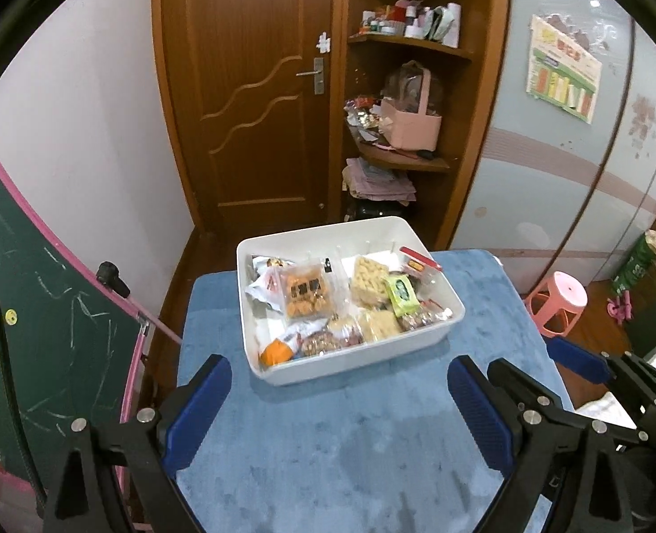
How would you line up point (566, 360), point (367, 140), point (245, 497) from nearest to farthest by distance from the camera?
point (566, 360) < point (245, 497) < point (367, 140)

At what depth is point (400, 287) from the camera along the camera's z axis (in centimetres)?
42.6

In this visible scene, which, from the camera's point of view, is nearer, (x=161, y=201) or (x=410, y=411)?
(x=410, y=411)

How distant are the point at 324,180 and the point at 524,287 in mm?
1315

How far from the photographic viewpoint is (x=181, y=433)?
0.220 ft

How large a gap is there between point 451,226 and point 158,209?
1311 mm

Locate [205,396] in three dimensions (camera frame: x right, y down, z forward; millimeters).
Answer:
(-46, 48, 87)

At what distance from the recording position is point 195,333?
0.428m

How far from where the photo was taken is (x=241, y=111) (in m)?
1.165

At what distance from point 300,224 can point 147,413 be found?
1.667m

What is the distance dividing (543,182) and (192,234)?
6.095 ft

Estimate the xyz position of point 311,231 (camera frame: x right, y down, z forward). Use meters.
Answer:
(-0.029, -0.062, 0.490)

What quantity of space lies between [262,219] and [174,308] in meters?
0.746

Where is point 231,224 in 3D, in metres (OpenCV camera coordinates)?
(-0.609, -0.272, 1.647)

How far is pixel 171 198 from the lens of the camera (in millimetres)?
1279

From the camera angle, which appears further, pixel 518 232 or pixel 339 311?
pixel 518 232

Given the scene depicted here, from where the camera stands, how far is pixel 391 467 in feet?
0.942

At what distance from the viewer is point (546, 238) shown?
1.025m

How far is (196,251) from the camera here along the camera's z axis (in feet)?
5.086

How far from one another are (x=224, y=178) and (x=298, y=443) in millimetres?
1444

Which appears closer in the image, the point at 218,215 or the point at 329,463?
the point at 329,463

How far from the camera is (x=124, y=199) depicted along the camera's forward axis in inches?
33.90

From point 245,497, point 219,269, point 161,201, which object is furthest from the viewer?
point 219,269
